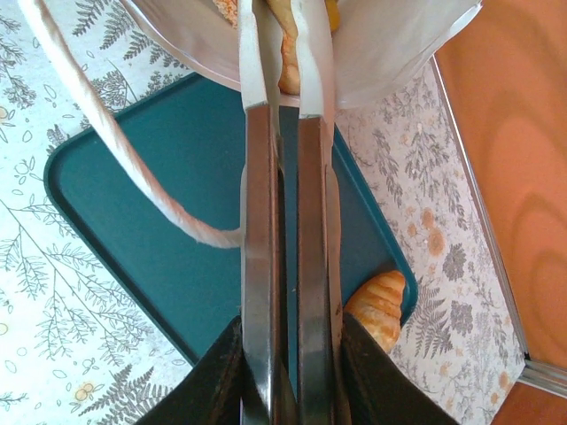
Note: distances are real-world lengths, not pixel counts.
From the spot at pixel [453, 266] to the spot at pixel [521, 325] it is 11 inches.
From the viewpoint of this photo, the spot at pixel [101, 147] is 11 inches away.
The distance from the camera to the spot at pixel [525, 177] is 21 inches.
The range from the camera to the spot at pixel [521, 325] is 26 inches.
The extra depth of the spot at pixel [407, 256] over the spot at pixel [139, 377] is 7 inches.
The spot at pixel [453, 266] lies at roughly 21 inches from the camera.
The spot at pixel [441, 319] is at a depth of 20 inches.
The estimated distance from the spot at pixel [101, 147] to the spot at pixel [407, 256] is 15 inches.
